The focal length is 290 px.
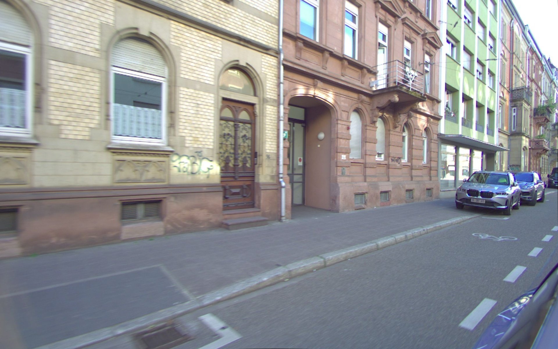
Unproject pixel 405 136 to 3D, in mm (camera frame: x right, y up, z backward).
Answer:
(5966, 1529, -13168)

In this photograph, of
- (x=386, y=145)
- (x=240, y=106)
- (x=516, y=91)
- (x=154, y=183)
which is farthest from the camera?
(x=516, y=91)

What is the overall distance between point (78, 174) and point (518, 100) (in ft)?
113

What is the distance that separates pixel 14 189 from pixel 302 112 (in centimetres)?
895

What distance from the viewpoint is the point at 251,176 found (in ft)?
25.8

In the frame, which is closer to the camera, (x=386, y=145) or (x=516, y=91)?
(x=386, y=145)

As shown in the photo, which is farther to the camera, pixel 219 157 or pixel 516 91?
pixel 516 91

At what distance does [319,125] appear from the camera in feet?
35.2

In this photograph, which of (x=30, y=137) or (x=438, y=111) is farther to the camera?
(x=438, y=111)

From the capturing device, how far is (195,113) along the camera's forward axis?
6.54 meters

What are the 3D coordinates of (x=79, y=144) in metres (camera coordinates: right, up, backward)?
(-3.47, 0.46, -5.11)

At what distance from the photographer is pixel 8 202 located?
4.44 meters

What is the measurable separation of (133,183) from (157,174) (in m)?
0.50

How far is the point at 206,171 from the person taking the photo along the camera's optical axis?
6.76 m

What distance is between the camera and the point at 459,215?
9.84 metres

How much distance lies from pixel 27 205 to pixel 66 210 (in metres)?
0.51

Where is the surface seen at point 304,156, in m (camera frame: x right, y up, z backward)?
(1.12, 0.56, -11.12)

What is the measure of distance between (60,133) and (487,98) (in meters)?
25.9

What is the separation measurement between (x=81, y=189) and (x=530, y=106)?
37.0 meters

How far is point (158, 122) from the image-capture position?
6336 millimetres

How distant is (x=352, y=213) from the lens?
954 cm

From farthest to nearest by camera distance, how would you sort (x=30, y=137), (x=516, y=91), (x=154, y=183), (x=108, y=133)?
(x=516, y=91), (x=154, y=183), (x=108, y=133), (x=30, y=137)

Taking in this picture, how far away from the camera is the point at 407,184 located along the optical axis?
42.8 feet
